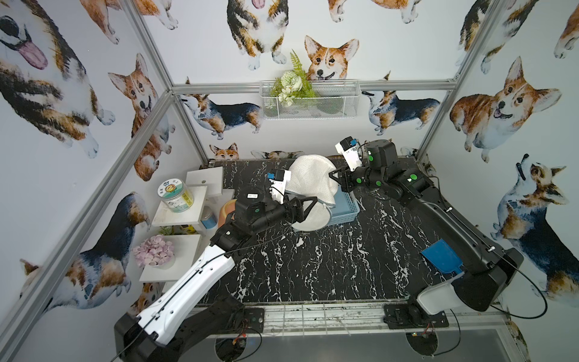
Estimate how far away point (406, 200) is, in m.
0.51
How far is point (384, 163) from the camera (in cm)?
54.2
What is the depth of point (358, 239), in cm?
93.6
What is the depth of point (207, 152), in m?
1.23
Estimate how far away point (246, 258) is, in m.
0.89
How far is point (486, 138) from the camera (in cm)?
84.2
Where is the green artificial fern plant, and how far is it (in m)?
(293, 84), 0.787 m
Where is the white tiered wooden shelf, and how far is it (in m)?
(190, 230), 0.927 m
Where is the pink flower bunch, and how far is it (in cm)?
(155, 250), 64.2 cm
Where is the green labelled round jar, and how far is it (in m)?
(176, 196), 0.706 m
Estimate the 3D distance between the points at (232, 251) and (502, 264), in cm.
52.6
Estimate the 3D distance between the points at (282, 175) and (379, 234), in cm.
57.0
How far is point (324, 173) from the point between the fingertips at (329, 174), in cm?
2.3
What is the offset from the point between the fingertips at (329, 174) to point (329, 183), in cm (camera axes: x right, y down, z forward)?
0.1, 3.1, 0.8
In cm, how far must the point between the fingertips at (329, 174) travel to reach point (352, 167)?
11.1
